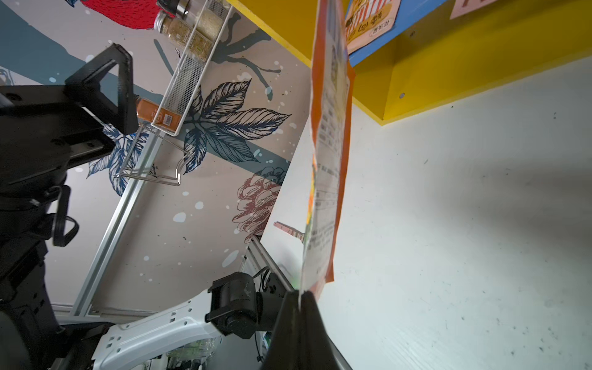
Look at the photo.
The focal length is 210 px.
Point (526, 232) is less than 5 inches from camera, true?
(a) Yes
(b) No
b

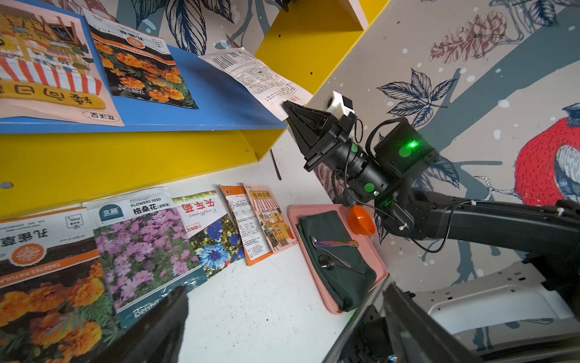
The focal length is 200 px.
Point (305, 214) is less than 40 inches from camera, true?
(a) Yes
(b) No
a

